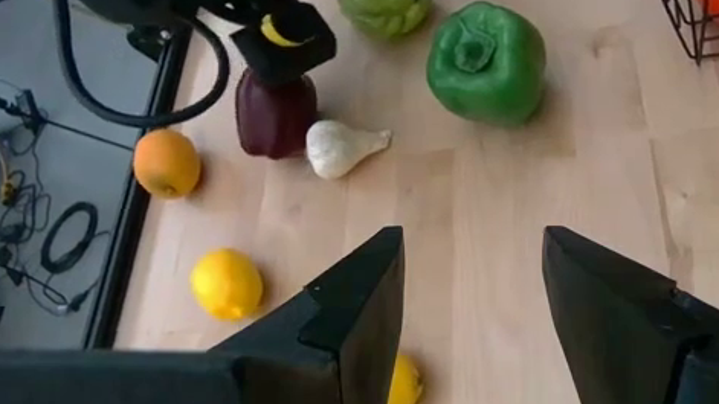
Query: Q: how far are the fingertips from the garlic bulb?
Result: 29.8 cm
